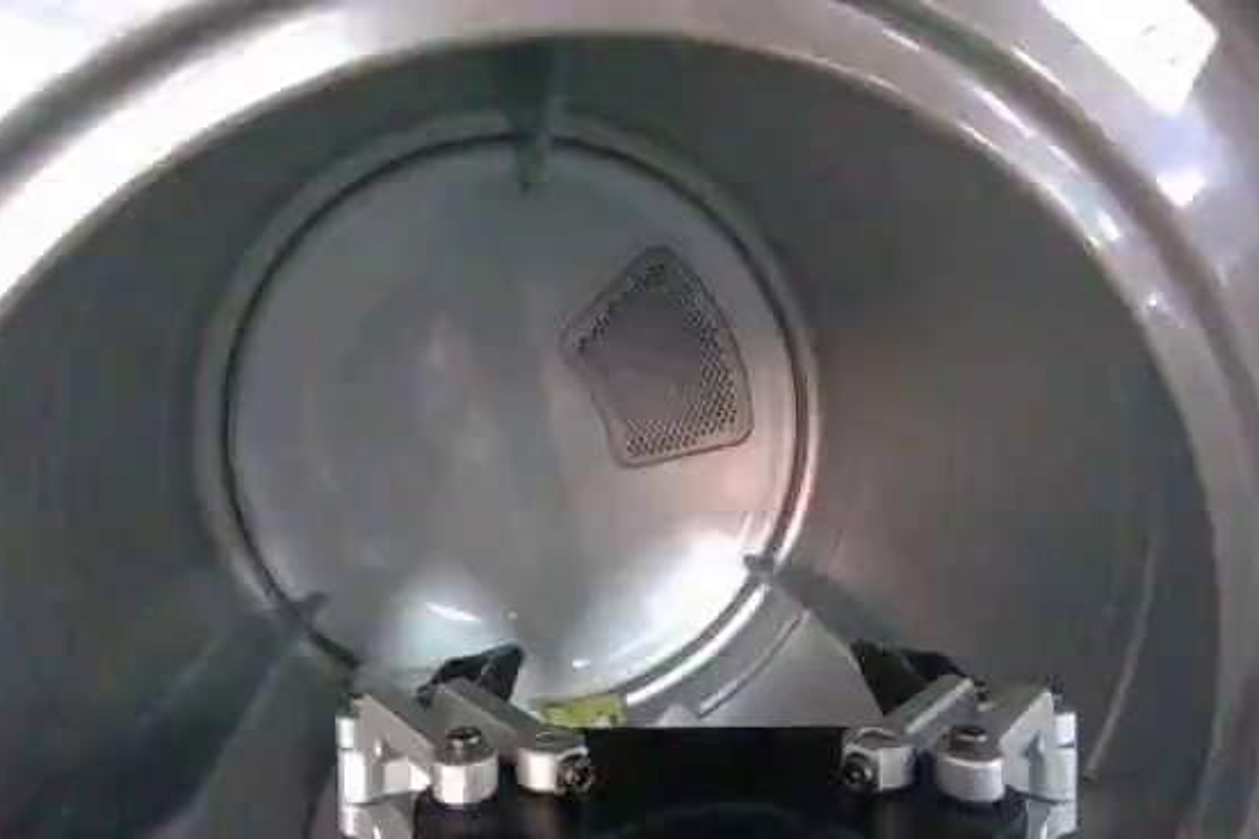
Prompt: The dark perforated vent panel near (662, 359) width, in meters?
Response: 0.152 meters.

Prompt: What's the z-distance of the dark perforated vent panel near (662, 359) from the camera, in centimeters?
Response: 74.4 centimeters.

